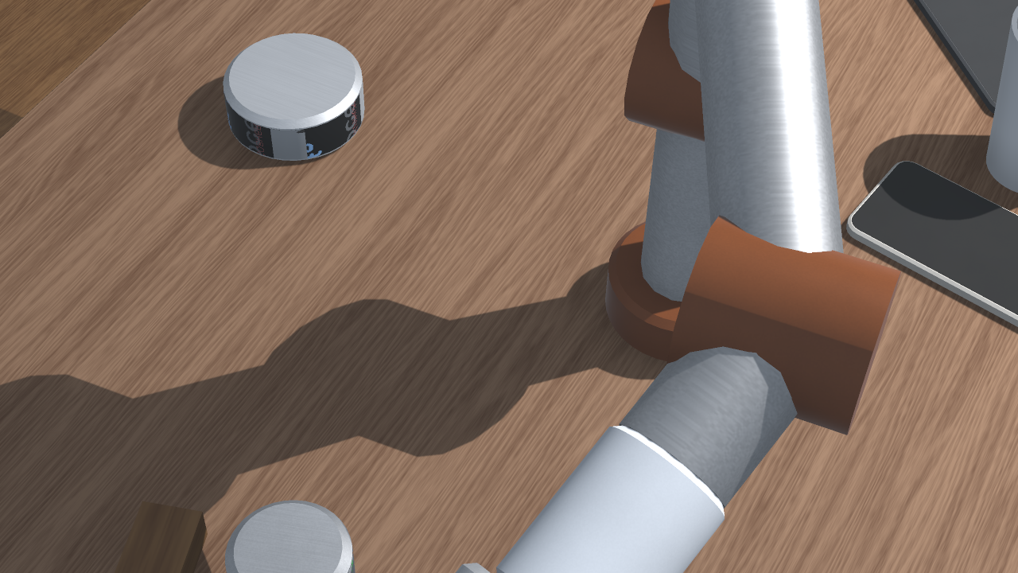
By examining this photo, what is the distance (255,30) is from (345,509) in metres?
0.378

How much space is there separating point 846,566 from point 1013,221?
26.3 centimetres

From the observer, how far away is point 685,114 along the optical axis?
0.797 meters

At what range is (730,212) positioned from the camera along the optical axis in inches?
25.03

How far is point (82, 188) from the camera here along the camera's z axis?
1005mm

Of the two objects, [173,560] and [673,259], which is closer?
[173,560]

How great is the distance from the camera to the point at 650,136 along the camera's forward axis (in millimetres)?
1042

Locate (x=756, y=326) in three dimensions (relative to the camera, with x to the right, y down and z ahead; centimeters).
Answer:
(9.0, 1.5, 60.8)

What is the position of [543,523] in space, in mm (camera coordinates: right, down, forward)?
(13, 86, 607)

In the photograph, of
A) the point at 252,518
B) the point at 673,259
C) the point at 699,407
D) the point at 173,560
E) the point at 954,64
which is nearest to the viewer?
the point at 699,407

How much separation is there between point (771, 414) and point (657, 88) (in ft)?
0.765

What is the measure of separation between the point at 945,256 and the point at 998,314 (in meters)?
0.046

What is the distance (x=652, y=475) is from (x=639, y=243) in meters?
0.353

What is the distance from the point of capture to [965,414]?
2.983 ft

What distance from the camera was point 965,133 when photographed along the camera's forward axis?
1049 millimetres

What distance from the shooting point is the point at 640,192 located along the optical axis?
1.011 m

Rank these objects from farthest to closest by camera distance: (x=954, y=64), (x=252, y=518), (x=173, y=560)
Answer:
(x=954, y=64) → (x=173, y=560) → (x=252, y=518)

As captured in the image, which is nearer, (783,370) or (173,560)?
(783,370)

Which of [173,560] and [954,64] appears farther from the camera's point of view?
[954,64]

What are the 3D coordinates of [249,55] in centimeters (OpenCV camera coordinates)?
(-16.0, -14.3, 103.2)

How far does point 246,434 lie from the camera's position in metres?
0.892

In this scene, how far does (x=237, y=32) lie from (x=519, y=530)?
1.380 feet

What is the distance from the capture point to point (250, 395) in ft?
2.982
